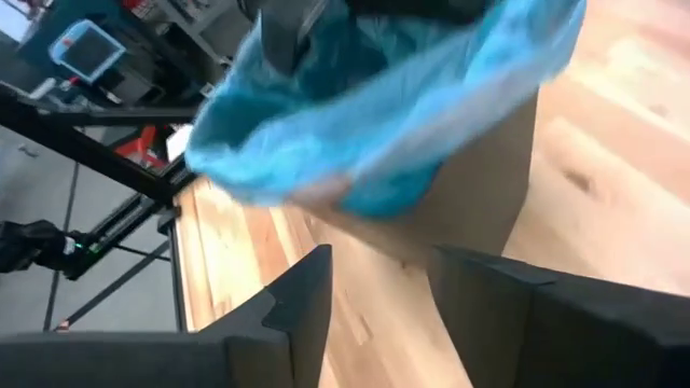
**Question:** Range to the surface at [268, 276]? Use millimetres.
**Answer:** 463 mm.

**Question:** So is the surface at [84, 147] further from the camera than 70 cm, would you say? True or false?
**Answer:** False.

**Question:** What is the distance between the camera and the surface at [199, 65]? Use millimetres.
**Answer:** 2471 mm.

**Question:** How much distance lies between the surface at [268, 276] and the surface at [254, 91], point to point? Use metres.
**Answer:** 0.294 m.

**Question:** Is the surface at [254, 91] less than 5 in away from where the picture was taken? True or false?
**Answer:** False.

